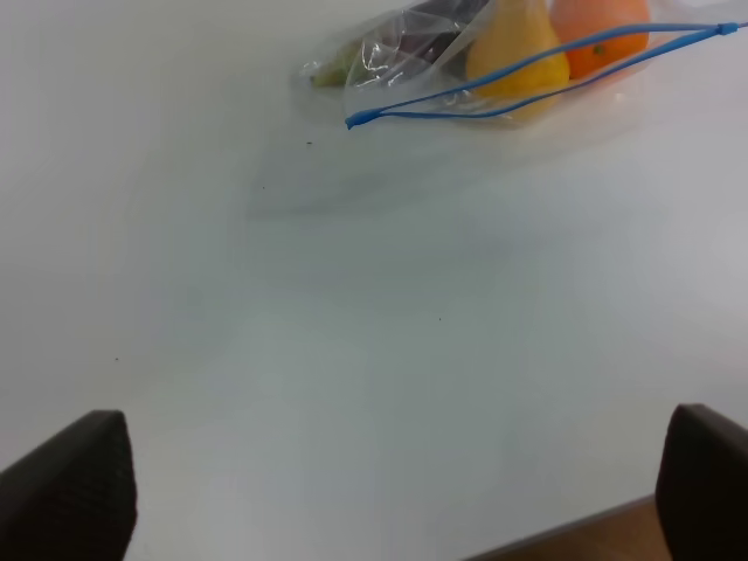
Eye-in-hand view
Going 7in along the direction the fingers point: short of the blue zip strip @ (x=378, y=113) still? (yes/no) Yes
